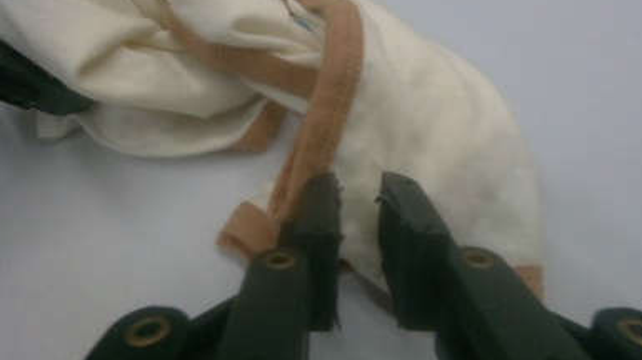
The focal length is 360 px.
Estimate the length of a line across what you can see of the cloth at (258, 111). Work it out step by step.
Physical size ≈ 14.1 cm
Endpoints: (30, 57), (534, 177)
Size in pixels = √((534 − 30)² + (177 − 57)²) = 518 px
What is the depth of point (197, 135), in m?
0.144
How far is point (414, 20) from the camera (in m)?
0.200
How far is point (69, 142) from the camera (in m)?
0.155
